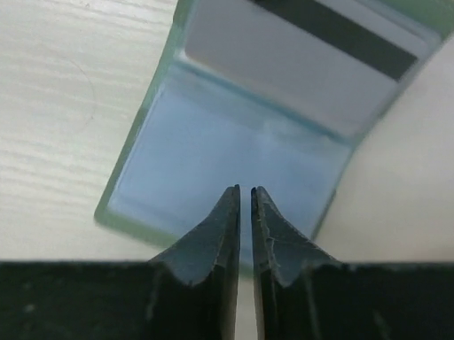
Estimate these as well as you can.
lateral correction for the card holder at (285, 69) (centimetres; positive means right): +1.7
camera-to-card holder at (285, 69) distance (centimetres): 16.0
